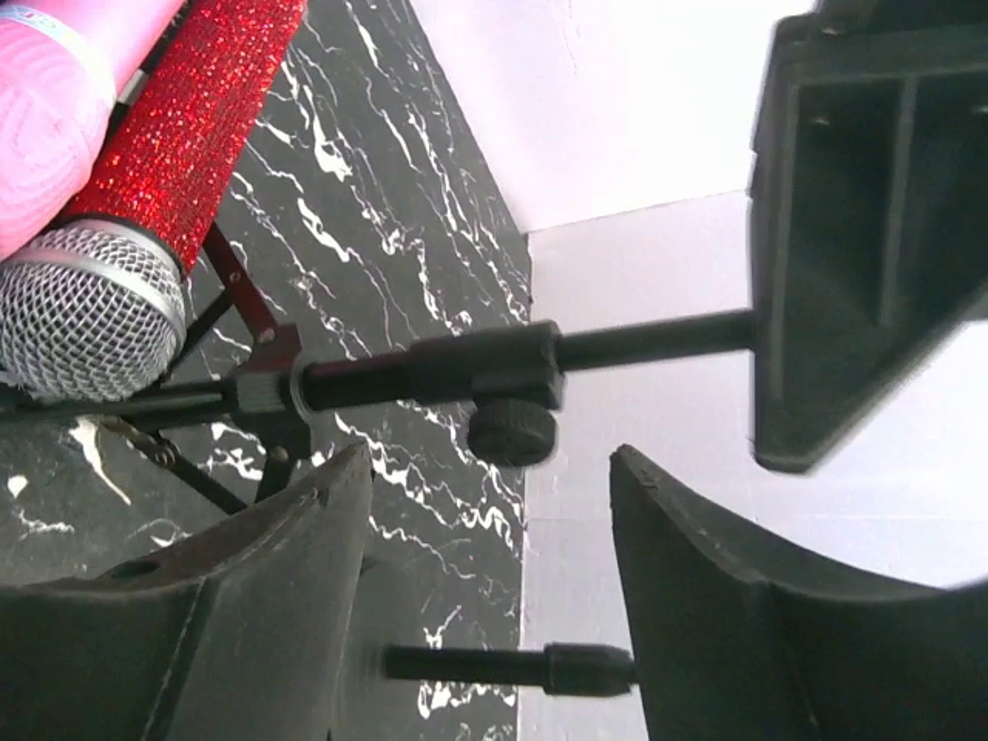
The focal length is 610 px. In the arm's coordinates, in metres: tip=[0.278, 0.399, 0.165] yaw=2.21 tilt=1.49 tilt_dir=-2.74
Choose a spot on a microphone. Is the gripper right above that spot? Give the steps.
Microphone: at (90, 294)
Going straight down, the gripper lands at: (488, 457)
Gap right in the image ~ -0.041 m
Gap up in the image ~ 0.043 m
Image right, in the arm's axes = (cos(yaw), sin(yaw)) = (cos(2.21), sin(2.21)) = (-0.597, 0.803)
Image up, in the arm's axes = (-sin(yaw), cos(yaw)) = (-0.803, -0.597)
Move = gap right * image right + gap up * image up = -0.041 * (-0.597, 0.803) + 0.043 * (-0.803, -0.597) = (-0.010, -0.059) m
New position = tip + move = (0.278, 0.399) + (-0.010, -0.059) = (0.268, 0.340) m
Length of the move = sqrt((-0.010)**2 + (-0.059)**2) = 0.060 m
Lined up (within 0.02 m)? 0.060 >= 0.02, so no
